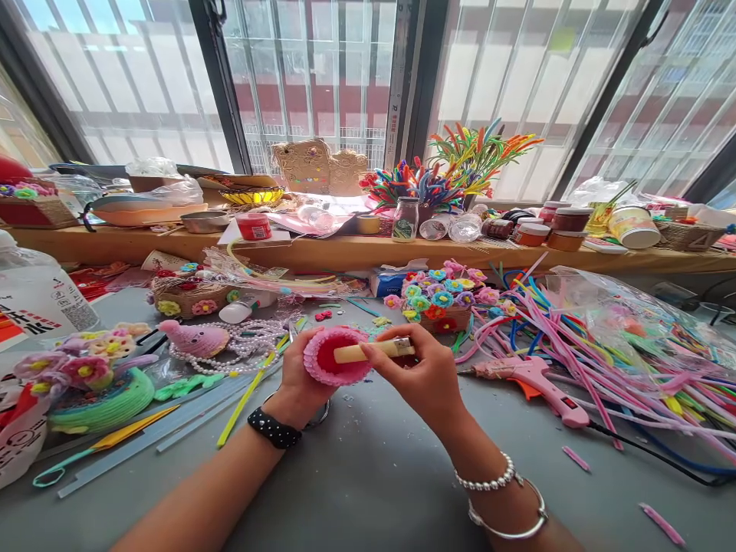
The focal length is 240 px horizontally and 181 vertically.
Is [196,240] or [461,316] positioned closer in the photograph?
[461,316]

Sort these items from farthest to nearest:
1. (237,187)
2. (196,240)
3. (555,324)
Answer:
(237,187) → (196,240) → (555,324)

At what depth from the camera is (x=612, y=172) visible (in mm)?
1014

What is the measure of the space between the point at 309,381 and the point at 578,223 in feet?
2.11

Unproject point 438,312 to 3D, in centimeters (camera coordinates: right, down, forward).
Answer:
(11.8, 8.1, 40.6)

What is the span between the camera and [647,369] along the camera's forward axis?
0.32m

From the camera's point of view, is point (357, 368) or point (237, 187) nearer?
point (357, 368)

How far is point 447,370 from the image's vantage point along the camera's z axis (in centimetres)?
20.3

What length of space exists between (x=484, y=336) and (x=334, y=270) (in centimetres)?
39.4

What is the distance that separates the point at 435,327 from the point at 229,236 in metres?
0.46

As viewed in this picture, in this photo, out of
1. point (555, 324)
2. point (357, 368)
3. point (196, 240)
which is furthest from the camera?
point (196, 240)

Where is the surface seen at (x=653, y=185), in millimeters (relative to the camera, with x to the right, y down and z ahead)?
(1302, -548, 1062)

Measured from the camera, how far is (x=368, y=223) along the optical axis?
59.8 cm

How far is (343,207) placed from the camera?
2.715 feet

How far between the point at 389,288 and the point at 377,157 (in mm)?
830

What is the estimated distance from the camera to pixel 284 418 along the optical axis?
23.1 centimetres

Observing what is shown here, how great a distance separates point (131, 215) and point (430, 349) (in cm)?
73.3

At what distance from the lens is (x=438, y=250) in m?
0.52

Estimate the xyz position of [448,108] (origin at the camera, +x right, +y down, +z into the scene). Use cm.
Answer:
(29.4, -81.2, 85.8)

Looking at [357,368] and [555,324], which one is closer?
[357,368]

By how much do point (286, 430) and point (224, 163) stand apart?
1.28 metres

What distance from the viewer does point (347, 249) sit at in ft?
1.77

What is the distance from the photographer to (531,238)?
542 millimetres
